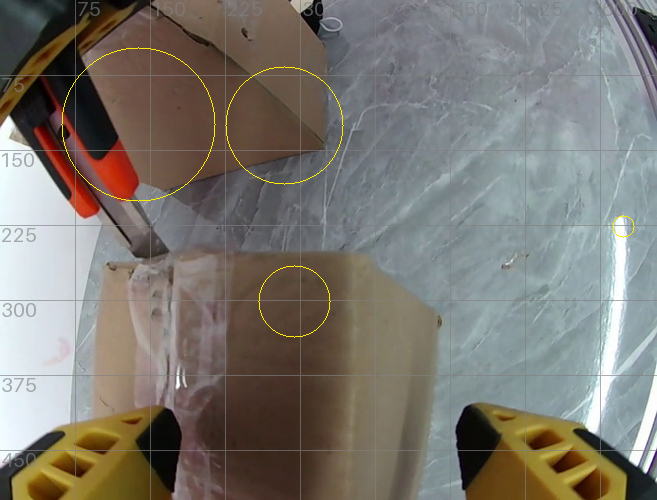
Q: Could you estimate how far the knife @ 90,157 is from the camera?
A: 8.8 centimeters.
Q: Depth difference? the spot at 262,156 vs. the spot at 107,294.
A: 19.2 centimeters.
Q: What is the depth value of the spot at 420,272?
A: 24.2 centimeters.
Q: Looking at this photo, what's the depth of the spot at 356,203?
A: 27.7 centimeters.
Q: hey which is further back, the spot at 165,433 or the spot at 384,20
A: The spot at 384,20.
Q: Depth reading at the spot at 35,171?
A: 35.5 centimeters.
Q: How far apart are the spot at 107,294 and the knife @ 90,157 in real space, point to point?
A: 6.5 centimeters.
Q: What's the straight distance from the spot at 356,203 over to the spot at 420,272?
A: 7.7 centimeters.
